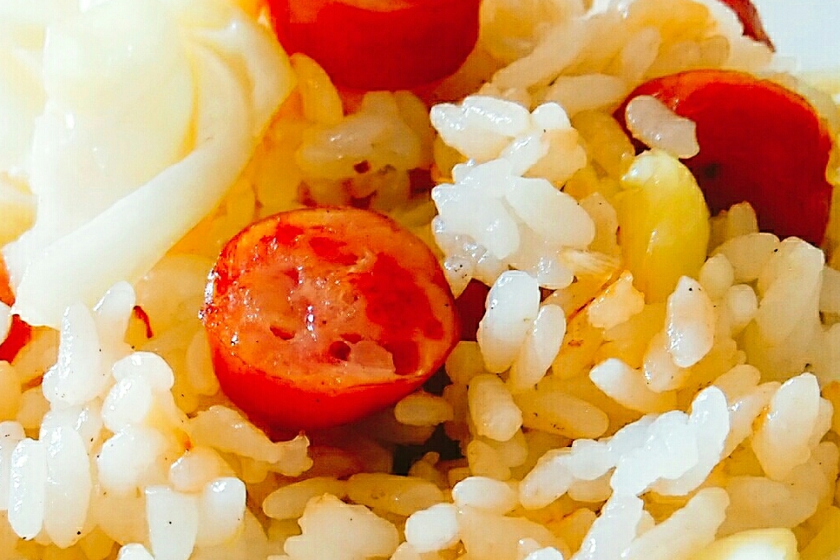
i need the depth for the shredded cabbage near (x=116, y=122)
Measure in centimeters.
19.6 cm.
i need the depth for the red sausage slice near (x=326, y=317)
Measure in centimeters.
18.4 cm.
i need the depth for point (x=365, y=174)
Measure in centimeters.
20.0 cm.
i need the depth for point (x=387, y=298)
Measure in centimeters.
18.6 cm.
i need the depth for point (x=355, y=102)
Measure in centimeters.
20.4 cm.
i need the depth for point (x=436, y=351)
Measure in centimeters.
18.7 cm.
